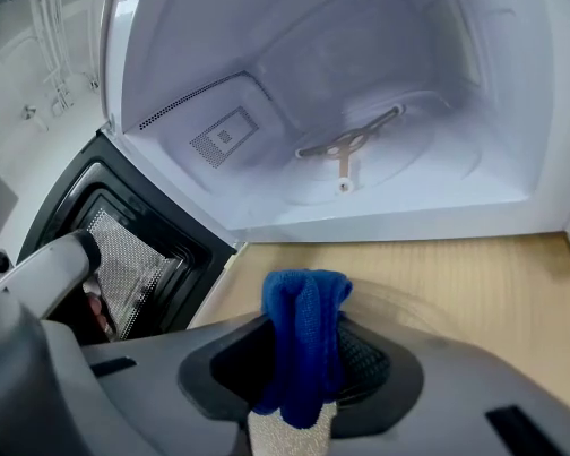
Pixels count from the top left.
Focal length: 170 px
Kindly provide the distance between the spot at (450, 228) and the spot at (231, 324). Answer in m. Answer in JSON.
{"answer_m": 0.137}
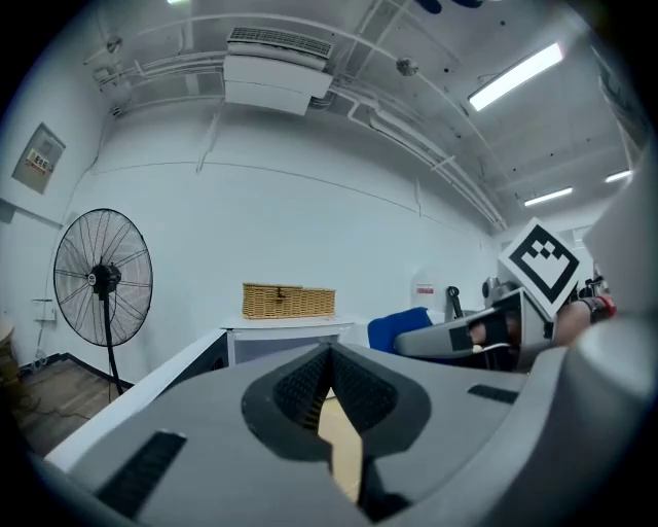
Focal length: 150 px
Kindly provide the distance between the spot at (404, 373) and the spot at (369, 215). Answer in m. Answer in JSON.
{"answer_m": 1.720}
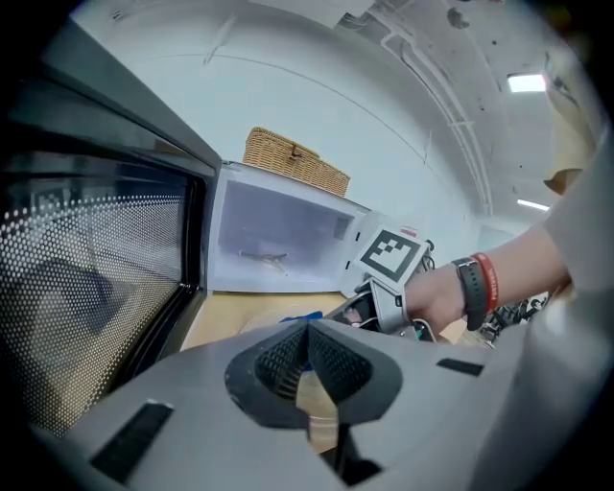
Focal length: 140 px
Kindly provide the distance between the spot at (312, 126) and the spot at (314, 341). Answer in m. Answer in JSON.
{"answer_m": 1.393}
